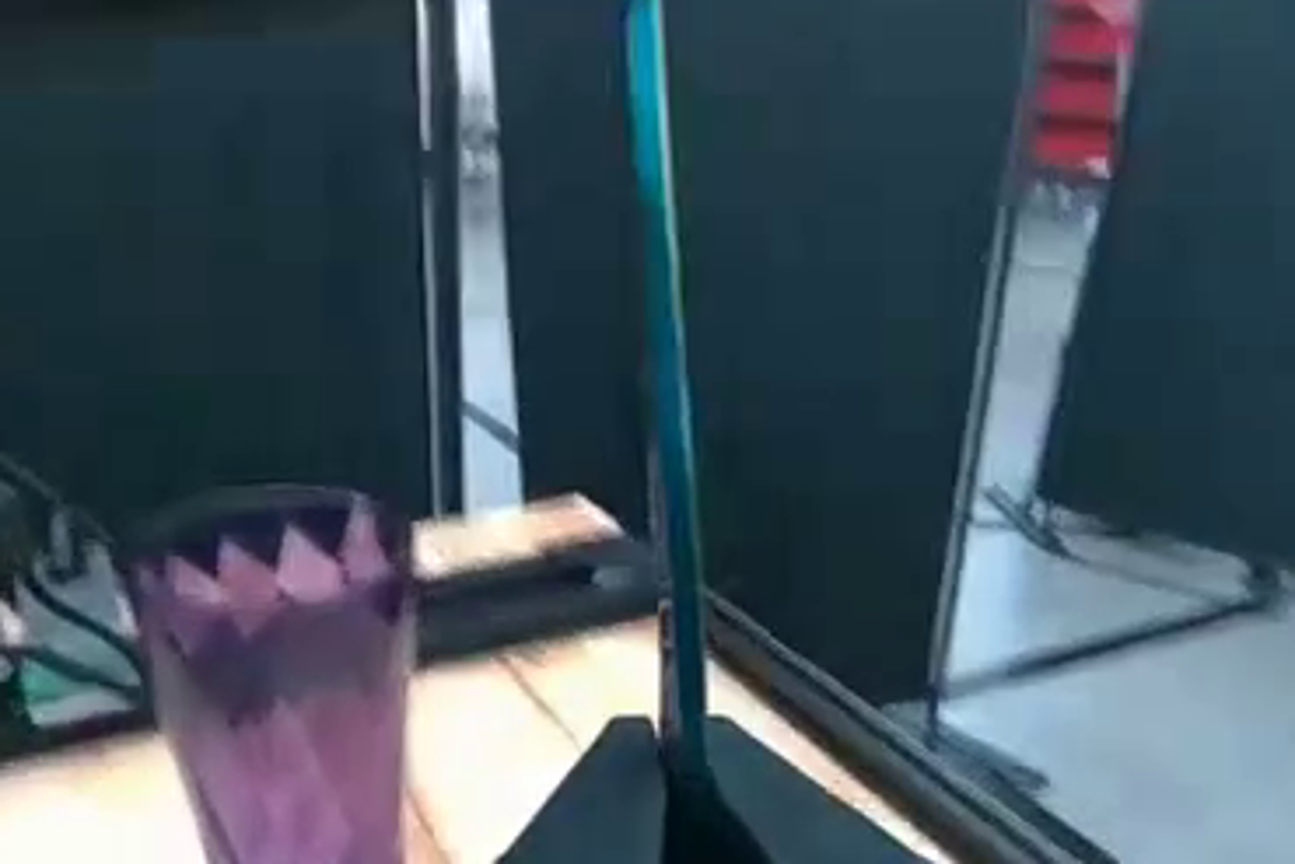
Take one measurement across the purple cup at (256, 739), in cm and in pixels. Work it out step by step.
True size: about 7.1 cm
Edges: (173, 739), (404, 739)
Size in pixels = 404 - 173 = 231 px
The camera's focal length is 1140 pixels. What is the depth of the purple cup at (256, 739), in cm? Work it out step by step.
Depth = focal length * true size / size in pixels = 1140 * 7.1 / 231 = 35.0 cm
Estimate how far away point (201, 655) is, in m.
0.33
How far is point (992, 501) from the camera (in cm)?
304.1
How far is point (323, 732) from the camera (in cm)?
34.6
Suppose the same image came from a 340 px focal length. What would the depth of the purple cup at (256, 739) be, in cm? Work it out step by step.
Depth = focal length * true size / size in pixels = 340 * 7.1 / 231 = 10.5 cm
